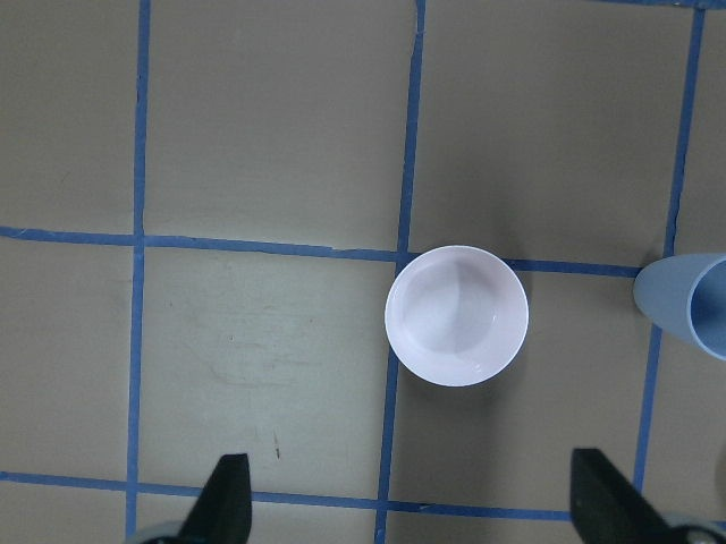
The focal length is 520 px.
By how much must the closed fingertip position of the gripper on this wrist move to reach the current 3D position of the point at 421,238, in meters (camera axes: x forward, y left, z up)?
(0.316, -0.037, 0.088)

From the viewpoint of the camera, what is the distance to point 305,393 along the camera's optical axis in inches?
19.41

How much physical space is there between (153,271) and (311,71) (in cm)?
23.1

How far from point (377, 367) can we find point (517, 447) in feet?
0.50

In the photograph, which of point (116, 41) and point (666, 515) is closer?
point (116, 41)

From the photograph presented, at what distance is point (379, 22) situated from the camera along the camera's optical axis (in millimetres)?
457

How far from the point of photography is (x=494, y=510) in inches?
19.74

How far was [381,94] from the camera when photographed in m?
0.46

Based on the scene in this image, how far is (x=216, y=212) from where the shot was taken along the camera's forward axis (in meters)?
0.48

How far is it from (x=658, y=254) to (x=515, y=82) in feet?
0.66

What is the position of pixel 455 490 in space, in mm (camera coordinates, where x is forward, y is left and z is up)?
(500, -83, -209)

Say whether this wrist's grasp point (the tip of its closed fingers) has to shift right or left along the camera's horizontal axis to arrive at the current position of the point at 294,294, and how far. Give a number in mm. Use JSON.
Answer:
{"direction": "left", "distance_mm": 80}

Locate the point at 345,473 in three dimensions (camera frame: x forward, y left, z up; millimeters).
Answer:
(500, 22, -193)

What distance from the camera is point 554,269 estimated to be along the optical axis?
477 millimetres

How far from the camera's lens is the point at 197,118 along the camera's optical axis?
1.537ft

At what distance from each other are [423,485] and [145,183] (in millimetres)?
383

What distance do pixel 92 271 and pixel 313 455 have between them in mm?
268

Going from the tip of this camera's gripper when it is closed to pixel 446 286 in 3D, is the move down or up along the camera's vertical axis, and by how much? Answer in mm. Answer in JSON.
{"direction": "up", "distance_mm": 45}

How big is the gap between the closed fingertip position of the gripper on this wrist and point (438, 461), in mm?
363

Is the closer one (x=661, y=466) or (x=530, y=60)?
(x=530, y=60)

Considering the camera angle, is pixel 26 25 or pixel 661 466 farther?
pixel 661 466

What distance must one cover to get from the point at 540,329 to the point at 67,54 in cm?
49.2

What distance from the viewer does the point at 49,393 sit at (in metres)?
0.50

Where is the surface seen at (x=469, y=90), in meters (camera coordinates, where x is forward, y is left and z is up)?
(0.462, -0.089, 0.160)

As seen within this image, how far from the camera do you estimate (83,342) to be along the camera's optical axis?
0.49 m
